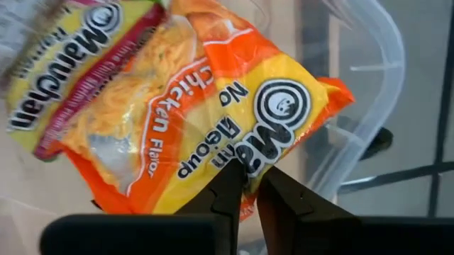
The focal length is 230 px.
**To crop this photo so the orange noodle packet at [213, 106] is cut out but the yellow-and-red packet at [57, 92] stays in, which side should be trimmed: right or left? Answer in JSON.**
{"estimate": "right"}

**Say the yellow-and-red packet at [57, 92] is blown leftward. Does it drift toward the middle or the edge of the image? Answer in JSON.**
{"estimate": "the edge"}

